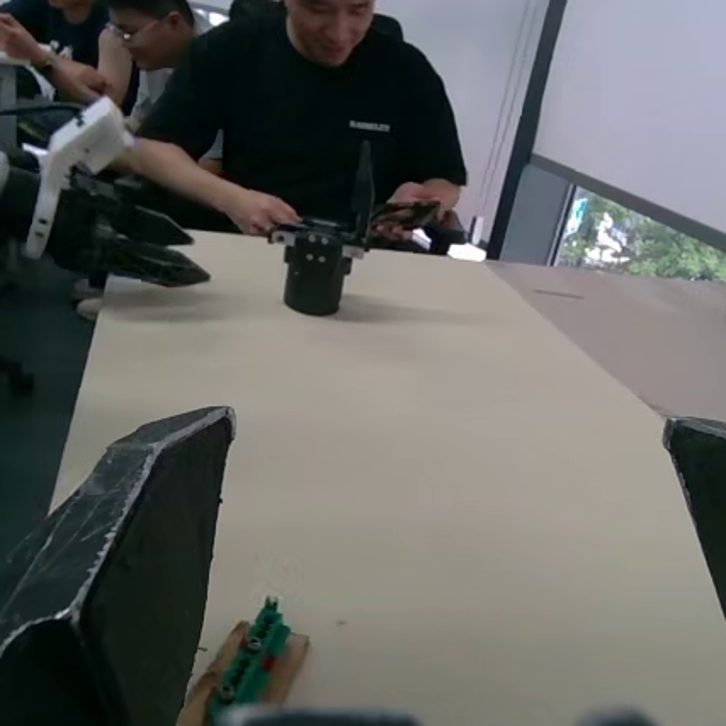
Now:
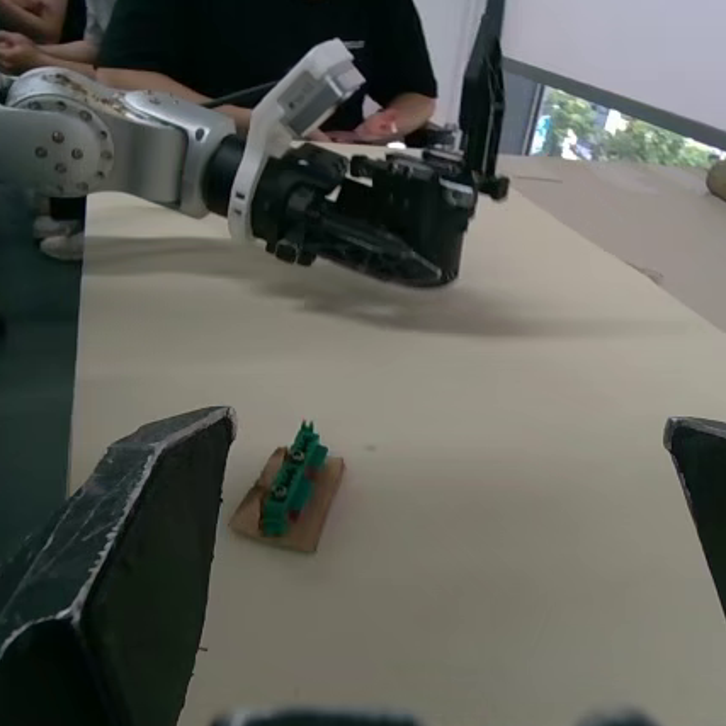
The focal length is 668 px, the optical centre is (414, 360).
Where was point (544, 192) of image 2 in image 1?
[559, 308]
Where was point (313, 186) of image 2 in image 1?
moved
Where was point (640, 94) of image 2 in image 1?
[668, 202]
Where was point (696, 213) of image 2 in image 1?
[718, 335]
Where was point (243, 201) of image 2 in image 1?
moved
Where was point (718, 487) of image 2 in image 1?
on the gripper
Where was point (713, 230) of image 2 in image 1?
out of view
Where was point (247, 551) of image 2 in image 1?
out of view
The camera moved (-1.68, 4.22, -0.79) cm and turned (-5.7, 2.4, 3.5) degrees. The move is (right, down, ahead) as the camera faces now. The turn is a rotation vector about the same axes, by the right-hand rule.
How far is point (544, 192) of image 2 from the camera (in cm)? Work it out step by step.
Same point in image 1: (559, 308)
Lens distortion: small
With the camera's turn undone = (559, 308) rotated by (5.7, -2.4, -3.5) degrees = (526, 233)
Disparity in y = 233 − 192 = 41 px
Pixels from centre = 233 − 360 = -127 px
Depth = (focal length × move down − pixels from centre × move ahead) ÷ disparity = (668 × 4.22 − (-127) × (-0.79)) ÷ 41 = (2818.96 − 100.33) ÷ 41 = 2718.63 ÷ 41 = 66.3 cm
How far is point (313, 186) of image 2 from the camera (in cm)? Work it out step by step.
Same point in image 1: it moved, so can't triangulate
Depth ≈ 35.4 cm
